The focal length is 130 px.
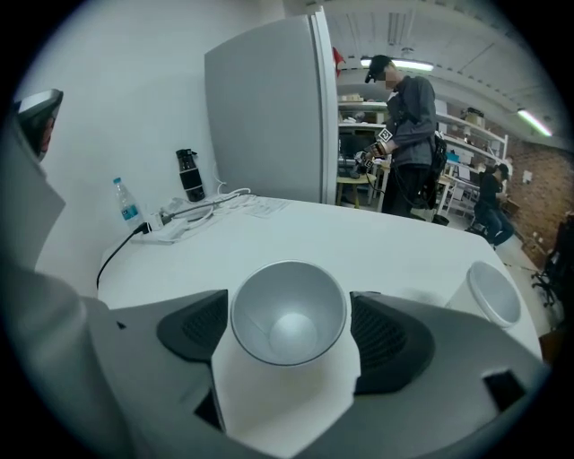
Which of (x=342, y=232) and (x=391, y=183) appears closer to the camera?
(x=342, y=232)

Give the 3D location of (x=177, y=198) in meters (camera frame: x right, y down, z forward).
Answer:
(-0.434, -0.114, 0.443)

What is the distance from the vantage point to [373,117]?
2.098 meters

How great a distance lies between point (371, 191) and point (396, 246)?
2.540 metres

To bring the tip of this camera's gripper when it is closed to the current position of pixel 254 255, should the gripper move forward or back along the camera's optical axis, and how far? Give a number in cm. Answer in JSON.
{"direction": "forward", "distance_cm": 14.9}

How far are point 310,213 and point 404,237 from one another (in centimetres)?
25.0

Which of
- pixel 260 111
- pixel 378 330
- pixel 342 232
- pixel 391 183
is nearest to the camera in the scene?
pixel 378 330

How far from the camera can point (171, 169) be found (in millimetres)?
486

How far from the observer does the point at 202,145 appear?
0.580 m

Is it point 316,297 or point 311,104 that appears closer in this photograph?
point 316,297

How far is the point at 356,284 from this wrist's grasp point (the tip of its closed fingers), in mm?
138

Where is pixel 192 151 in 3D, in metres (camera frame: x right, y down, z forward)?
(-0.476, -0.384, 0.545)

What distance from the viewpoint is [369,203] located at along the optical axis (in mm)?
2239

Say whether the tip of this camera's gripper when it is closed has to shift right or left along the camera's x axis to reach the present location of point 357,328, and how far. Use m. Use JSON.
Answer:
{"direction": "right", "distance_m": 0.053}

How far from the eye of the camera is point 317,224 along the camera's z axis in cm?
33.5

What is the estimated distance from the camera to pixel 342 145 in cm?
241.5

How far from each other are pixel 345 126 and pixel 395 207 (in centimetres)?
251.6

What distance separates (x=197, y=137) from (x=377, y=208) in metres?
2.552

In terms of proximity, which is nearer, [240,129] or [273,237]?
[273,237]

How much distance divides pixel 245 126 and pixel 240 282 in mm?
582

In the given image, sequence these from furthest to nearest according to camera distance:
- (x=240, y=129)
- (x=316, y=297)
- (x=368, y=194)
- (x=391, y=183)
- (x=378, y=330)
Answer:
(x=368, y=194), (x=391, y=183), (x=240, y=129), (x=316, y=297), (x=378, y=330)

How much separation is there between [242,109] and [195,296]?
25.55 inches

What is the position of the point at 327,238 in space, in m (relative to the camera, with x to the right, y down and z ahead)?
(0.088, 0.025, 0.284)

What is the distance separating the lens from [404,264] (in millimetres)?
195

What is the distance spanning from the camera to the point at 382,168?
1.698 m

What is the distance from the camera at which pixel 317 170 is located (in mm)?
481

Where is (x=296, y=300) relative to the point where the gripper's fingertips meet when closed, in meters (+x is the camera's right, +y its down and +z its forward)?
(0.015, 0.012, 0.005)
